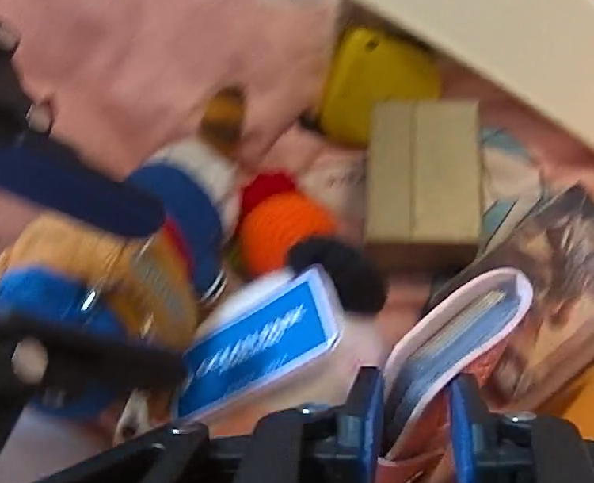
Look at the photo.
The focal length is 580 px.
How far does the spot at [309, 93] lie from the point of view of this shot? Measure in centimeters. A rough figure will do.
27 cm
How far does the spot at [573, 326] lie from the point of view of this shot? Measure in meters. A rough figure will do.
0.23 m
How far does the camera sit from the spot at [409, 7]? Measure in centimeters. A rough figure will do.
23 cm
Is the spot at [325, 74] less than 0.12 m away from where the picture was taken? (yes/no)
no
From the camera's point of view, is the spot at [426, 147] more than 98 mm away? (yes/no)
yes
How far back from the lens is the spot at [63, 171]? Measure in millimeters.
144 mm
